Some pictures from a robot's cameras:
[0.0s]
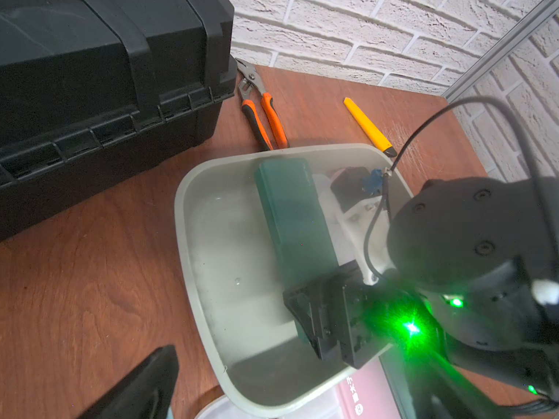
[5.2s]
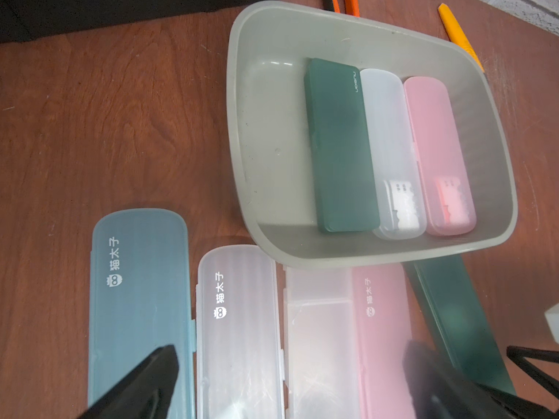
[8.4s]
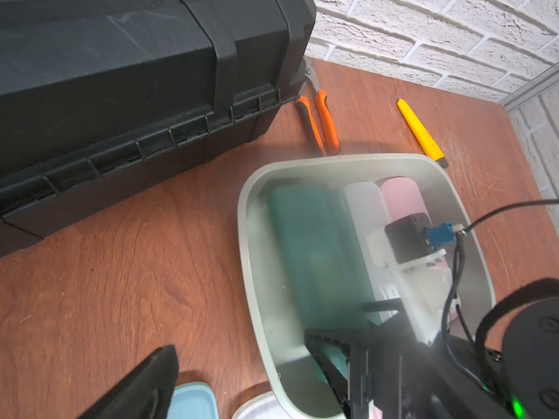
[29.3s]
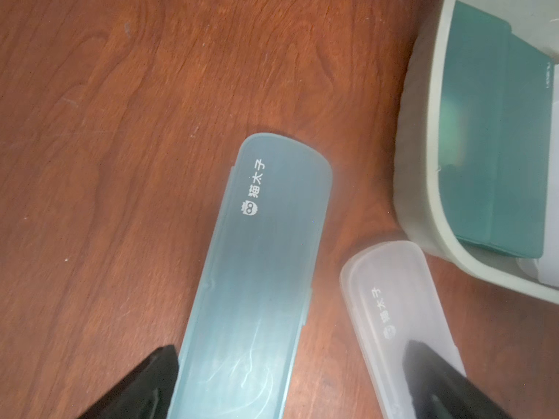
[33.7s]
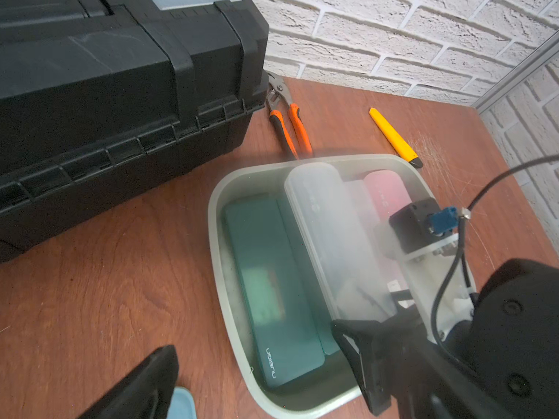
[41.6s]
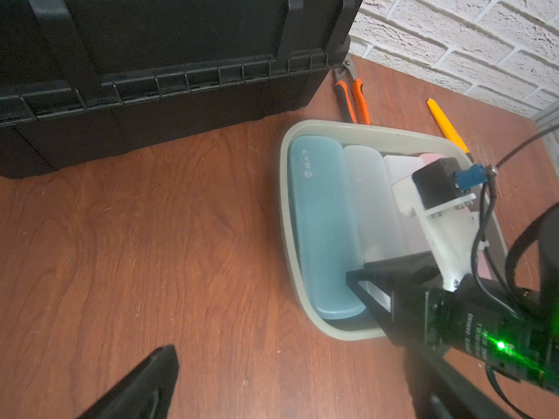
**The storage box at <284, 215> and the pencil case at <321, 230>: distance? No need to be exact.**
I get 68 mm.

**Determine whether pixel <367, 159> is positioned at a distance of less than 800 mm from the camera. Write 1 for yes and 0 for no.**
1

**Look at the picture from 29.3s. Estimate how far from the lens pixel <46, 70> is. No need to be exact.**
Depth: 176 mm.

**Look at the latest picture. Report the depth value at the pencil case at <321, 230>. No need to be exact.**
It's roughly 313 mm from the lens.

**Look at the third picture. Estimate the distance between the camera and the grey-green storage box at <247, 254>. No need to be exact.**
Looks like 243 mm.

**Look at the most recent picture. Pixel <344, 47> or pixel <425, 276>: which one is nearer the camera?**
That's pixel <425, 276>.

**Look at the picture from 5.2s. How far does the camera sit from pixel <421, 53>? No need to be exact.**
322 mm, roughly.

